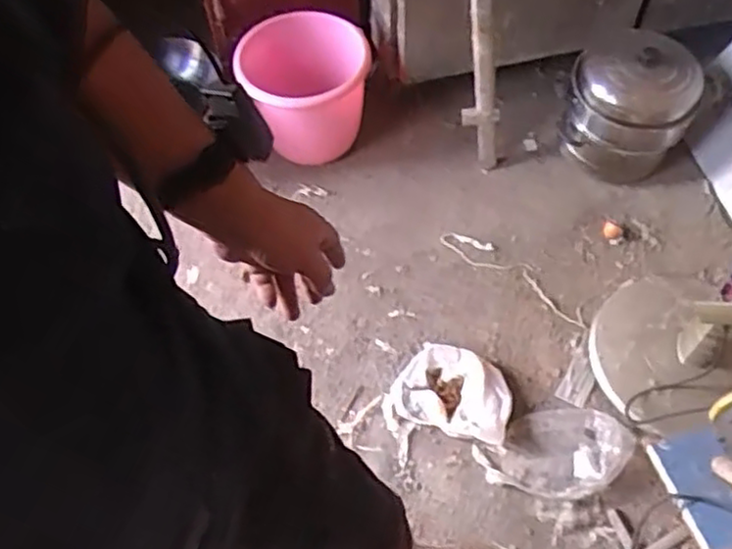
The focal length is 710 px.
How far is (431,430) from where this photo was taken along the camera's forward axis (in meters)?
1.339

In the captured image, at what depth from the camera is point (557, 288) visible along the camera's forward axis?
1504 mm

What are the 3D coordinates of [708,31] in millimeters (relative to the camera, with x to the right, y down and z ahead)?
(781, -552, 1618)

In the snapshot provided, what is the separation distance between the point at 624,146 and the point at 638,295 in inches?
12.36

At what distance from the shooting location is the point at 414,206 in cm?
163.3

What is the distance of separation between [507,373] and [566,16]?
2.625 feet

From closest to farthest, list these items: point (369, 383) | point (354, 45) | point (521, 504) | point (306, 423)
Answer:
point (306, 423)
point (521, 504)
point (369, 383)
point (354, 45)

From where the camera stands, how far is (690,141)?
5.291 ft

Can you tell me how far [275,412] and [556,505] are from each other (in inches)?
32.26

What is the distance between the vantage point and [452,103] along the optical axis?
1665 mm

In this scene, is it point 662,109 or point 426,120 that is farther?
point 426,120

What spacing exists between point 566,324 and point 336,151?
0.648 metres

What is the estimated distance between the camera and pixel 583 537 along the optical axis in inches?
48.60

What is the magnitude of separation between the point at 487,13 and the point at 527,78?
0.315m

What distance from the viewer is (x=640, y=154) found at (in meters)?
1.491

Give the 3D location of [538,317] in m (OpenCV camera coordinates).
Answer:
(0.357, 0.088, 1.473)

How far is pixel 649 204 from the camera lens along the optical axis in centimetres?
158.1

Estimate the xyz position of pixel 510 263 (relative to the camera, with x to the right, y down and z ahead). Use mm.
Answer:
(310, -24, 1532)

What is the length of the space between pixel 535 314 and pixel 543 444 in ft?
0.932

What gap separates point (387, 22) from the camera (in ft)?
5.176

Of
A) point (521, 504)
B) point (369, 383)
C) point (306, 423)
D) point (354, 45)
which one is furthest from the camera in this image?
point (354, 45)

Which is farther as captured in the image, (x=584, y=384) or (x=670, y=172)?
(x=670, y=172)

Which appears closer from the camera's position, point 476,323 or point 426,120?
point 476,323
